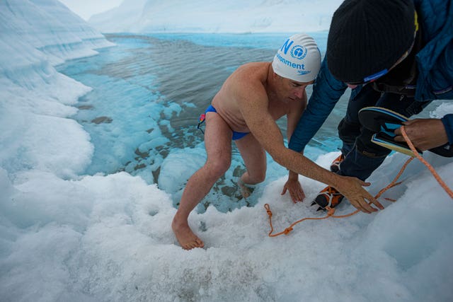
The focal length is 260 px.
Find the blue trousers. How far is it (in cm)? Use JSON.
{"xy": [362, 136], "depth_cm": 131.7}
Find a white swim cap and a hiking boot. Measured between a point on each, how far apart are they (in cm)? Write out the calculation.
White swim cap: pixel (298, 59), depth ~ 137.4 cm
Hiking boot: pixel (328, 198), depth ~ 150.0 cm
Offset in the image plane ~ 77.9 cm
Depth offset = 150.0 - 137.4 = 12.6 cm
Total distance = sqrt(offset in the image plane**2 + depth offset**2) = sqrt(77.9**2 + 12.6**2) = 78.9 cm
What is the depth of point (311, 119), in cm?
151.1
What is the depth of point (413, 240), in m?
0.968
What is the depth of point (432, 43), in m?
0.900
